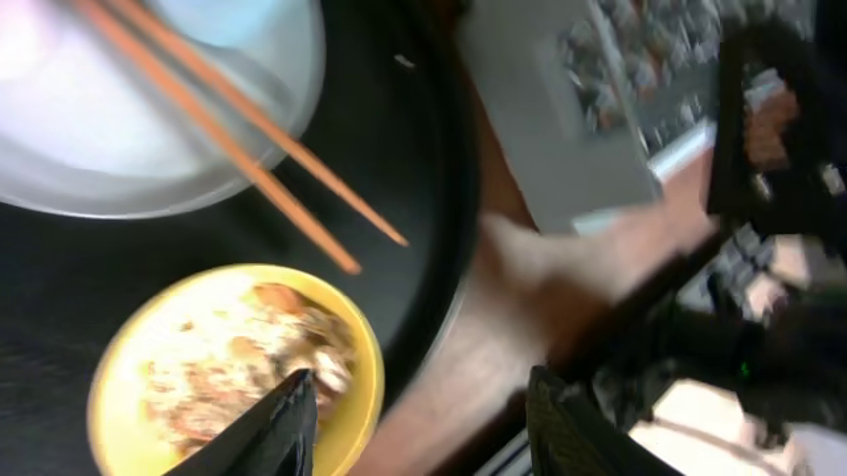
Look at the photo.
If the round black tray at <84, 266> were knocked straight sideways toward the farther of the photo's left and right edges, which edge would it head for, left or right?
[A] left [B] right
B
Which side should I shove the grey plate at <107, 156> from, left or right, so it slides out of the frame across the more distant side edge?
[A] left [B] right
A
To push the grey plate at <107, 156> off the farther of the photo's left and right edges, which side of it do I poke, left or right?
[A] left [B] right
A
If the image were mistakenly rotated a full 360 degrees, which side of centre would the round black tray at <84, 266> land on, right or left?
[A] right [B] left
B
